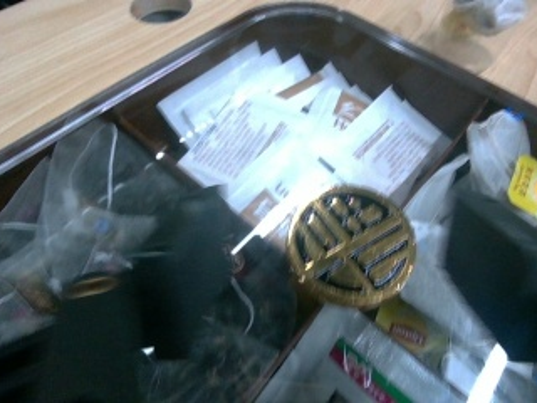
Before I pick it up, is the round gold emblem wider than 58 mm? Return JSON.
Answer:
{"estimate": false}
Please report the distance between the lens and the round gold emblem. (Unit: millimetres) Return JSON.
Answer:
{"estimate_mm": 93}
